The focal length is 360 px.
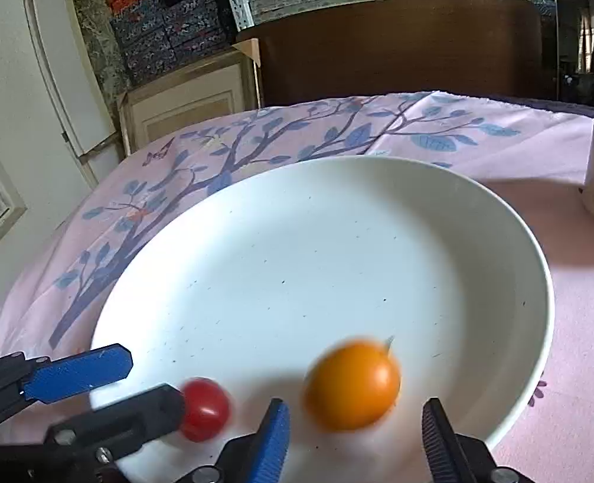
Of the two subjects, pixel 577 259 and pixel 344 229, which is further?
pixel 344 229

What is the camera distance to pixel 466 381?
136 mm

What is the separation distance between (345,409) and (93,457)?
89mm

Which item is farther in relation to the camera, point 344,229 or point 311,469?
point 344,229

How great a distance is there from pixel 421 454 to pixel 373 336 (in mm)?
70

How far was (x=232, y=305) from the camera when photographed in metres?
0.222

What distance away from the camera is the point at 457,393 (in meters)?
0.133

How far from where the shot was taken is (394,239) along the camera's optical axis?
0.228 m

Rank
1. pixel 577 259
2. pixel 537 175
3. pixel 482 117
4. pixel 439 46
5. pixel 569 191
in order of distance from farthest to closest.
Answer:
pixel 439 46
pixel 482 117
pixel 537 175
pixel 569 191
pixel 577 259

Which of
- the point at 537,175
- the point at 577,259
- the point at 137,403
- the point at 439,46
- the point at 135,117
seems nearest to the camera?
the point at 137,403

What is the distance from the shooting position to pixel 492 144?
31.2 cm

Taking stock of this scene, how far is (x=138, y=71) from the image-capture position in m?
1.334

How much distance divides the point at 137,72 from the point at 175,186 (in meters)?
1.273

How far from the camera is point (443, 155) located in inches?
12.16

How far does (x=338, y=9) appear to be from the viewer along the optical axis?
0.906 metres

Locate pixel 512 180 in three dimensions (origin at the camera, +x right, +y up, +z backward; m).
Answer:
(0.171, 0.058, -0.258)

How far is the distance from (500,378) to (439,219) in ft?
0.404

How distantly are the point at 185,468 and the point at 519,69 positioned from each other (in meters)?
1.082

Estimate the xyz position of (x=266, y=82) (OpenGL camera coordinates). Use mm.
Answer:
(-113, 519, -1108)

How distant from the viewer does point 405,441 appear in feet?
0.410

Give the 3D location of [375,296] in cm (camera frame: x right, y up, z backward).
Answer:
(4.3, -3.0, -19.4)

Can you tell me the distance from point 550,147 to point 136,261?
376 mm
